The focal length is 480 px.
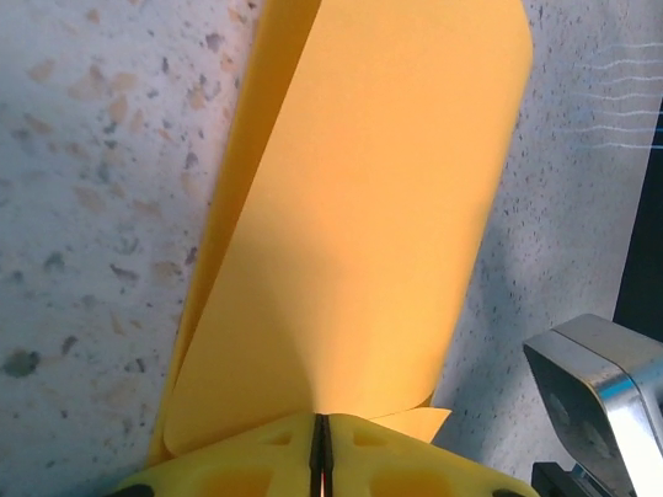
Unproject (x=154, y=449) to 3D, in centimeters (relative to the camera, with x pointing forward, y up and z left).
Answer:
(7.0, -3.0, 2.7)

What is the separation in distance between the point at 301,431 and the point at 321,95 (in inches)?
2.21

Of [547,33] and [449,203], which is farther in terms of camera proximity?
[547,33]

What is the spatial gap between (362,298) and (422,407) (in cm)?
5.0

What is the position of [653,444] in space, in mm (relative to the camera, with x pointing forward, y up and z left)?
(111, -45, -75)

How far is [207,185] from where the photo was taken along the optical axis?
70mm

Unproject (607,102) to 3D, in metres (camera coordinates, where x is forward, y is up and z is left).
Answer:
(0.277, 0.083, -0.156)

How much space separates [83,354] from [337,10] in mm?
66

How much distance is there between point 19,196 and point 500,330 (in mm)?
181

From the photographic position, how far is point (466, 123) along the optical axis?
0.117 m

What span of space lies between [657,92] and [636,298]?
220 mm

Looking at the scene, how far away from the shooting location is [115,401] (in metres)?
0.064

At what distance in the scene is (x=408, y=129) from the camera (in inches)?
3.99

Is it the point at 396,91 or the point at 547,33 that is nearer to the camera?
the point at 396,91

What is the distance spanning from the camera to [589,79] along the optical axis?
0.236 metres

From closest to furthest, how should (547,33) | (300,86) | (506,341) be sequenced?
(300,86) → (547,33) → (506,341)

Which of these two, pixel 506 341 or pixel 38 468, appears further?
pixel 506 341

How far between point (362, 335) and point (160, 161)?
0.186 feet

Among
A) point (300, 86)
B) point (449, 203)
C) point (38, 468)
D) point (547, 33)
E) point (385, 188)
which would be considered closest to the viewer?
point (38, 468)

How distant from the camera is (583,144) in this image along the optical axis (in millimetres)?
250

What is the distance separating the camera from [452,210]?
0.394ft

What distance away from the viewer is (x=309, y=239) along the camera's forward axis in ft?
0.277

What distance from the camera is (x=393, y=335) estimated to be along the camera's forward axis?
0.111m
